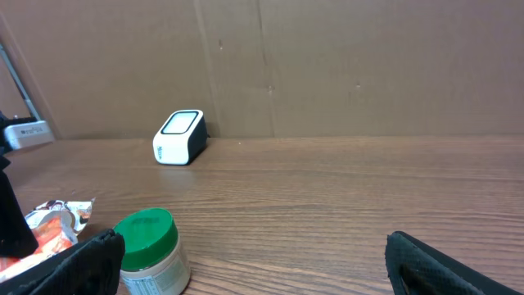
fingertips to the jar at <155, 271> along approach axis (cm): 11.3
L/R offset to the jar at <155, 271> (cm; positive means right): -10.3
